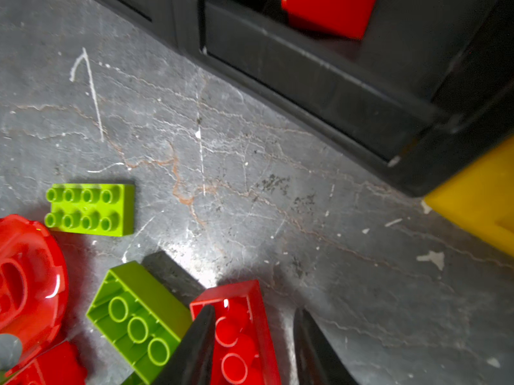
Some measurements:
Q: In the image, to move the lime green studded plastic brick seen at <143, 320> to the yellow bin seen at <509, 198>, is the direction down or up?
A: up
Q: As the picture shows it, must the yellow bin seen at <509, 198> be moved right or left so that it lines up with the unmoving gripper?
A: left
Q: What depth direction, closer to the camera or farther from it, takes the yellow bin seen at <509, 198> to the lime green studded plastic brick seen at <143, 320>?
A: farther
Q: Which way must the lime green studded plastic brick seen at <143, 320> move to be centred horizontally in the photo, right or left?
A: right
